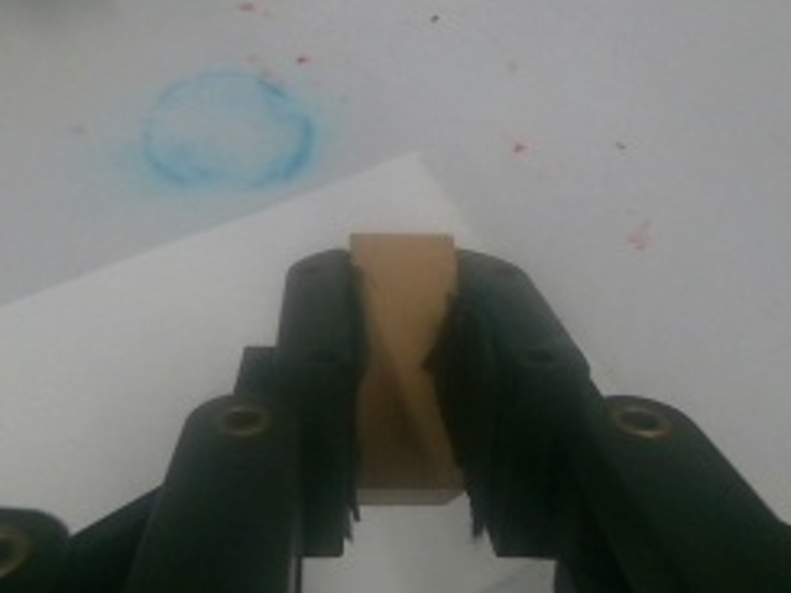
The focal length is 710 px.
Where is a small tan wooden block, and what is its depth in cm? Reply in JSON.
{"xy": [406, 264], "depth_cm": 9.7}
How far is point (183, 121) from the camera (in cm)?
20.4
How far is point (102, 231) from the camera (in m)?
0.185
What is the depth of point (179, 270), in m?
0.181
